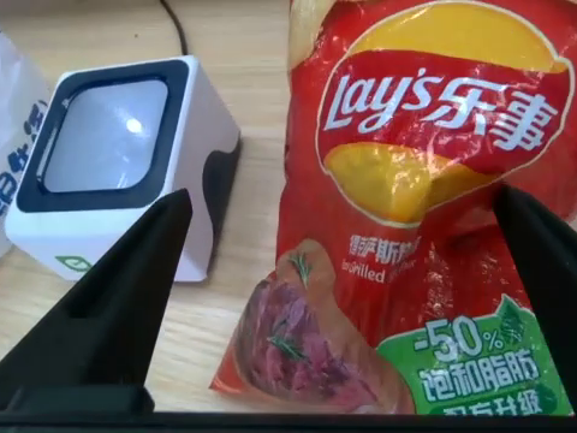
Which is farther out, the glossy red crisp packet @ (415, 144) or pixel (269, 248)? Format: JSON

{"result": "pixel (269, 248)"}

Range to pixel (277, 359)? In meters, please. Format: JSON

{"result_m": 0.140}

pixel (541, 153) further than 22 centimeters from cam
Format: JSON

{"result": false}

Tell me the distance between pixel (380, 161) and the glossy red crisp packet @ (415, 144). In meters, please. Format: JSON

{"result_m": 0.011}

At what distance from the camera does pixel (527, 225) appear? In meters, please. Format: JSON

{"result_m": 0.099}

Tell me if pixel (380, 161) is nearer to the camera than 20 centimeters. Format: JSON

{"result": true}

